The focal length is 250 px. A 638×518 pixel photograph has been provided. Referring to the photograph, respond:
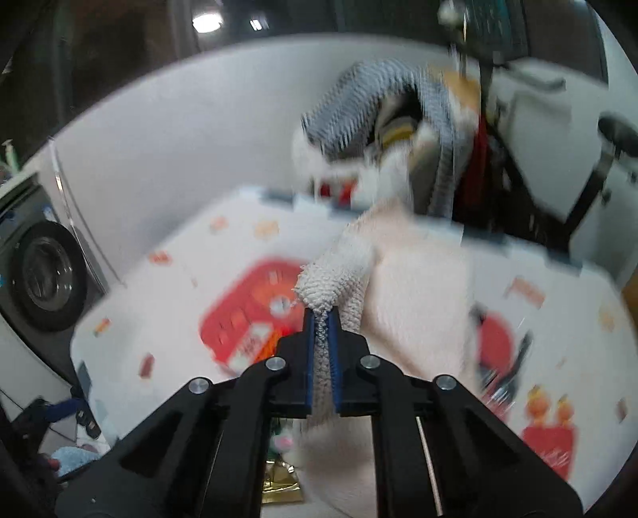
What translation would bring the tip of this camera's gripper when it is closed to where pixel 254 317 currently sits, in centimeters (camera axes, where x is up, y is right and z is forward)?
(-4.2, -8.3, 16.6)

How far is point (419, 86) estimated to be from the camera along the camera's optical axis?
1.743 ft

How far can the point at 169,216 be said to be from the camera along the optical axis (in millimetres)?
981

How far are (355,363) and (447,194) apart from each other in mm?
624

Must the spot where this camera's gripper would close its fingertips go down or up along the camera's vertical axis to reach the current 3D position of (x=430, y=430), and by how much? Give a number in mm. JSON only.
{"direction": "down", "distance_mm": 18}

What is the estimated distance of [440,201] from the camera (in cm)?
58.1

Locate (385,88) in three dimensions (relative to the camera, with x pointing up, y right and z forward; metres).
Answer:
(0.476, 0.188, 0.565)

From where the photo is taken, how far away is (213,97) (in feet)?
2.479

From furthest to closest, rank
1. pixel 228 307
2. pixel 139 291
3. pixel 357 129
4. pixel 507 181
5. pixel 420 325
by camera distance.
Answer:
pixel 507 181 → pixel 357 129 → pixel 139 291 → pixel 228 307 → pixel 420 325

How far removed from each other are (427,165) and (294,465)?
60.4cm

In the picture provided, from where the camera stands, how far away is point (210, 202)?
1.016 meters

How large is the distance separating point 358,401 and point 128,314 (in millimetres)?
414

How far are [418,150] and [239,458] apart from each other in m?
0.604

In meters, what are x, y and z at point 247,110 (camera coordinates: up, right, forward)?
(0.583, -0.288, 0.835)

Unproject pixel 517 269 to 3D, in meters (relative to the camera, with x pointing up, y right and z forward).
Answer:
(-0.023, 0.314, 0.295)

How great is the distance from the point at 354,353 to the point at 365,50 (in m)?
1.200

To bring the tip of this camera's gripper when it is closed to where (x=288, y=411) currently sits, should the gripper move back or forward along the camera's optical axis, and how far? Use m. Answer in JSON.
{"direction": "back", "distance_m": 0.066}

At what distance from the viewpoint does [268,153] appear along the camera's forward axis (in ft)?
3.192

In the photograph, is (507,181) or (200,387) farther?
(507,181)

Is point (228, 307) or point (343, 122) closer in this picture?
point (228, 307)

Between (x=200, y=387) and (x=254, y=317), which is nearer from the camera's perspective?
(x=200, y=387)

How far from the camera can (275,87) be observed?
812mm

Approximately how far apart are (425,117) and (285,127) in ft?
1.962

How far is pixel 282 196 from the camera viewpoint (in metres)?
0.559

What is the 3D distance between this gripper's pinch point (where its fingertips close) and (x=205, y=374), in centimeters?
19.4

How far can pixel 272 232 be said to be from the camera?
17.47 inches

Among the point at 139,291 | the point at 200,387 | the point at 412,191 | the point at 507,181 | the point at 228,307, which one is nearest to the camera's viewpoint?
the point at 200,387
